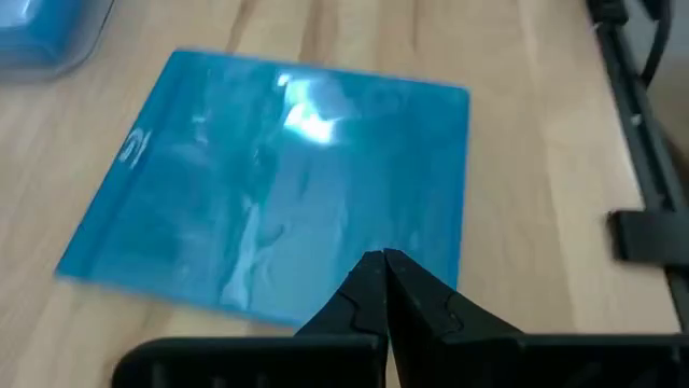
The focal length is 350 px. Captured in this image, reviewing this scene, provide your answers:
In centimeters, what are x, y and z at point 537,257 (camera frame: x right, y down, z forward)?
(9.4, 2.9, 17.2)

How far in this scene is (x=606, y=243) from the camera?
0.175 m

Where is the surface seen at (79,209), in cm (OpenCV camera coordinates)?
(-13.8, 0.6, 17.8)

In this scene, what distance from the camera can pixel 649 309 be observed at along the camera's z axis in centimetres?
16.2

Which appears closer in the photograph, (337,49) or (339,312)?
(339,312)

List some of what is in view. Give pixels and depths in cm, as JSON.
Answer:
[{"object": "blue jewel case", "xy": [269, 216], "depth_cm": 16.8}]

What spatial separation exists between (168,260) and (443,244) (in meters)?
0.127

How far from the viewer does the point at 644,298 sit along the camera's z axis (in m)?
0.164

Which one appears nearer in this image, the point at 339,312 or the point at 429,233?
the point at 339,312

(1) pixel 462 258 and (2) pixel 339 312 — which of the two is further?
(1) pixel 462 258

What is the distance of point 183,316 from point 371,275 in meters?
0.114

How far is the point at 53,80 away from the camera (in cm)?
21.1

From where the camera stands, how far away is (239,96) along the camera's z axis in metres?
0.197

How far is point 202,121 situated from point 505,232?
17.0 cm

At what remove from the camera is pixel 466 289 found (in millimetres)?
165

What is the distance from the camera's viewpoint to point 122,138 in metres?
0.196

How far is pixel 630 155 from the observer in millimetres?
195

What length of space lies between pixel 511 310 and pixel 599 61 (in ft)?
0.577
